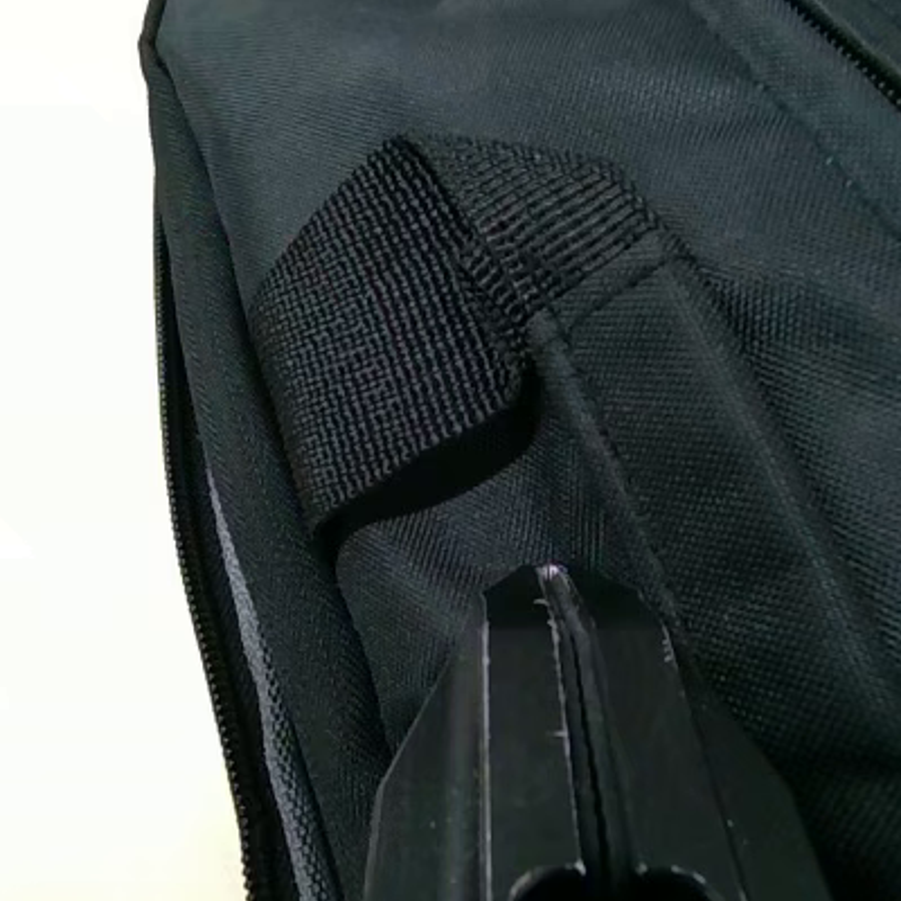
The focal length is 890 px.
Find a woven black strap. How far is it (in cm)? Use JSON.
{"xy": [395, 307], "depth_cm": 11.0}
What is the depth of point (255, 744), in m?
0.11
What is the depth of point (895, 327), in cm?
9.1
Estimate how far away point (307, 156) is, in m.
0.13
